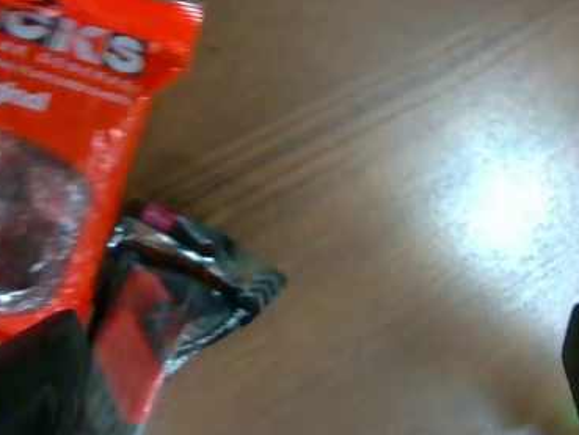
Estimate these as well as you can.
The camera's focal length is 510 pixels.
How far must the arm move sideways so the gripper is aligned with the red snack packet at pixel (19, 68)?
11.3 cm left.
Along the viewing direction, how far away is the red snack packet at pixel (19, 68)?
18.5 cm.
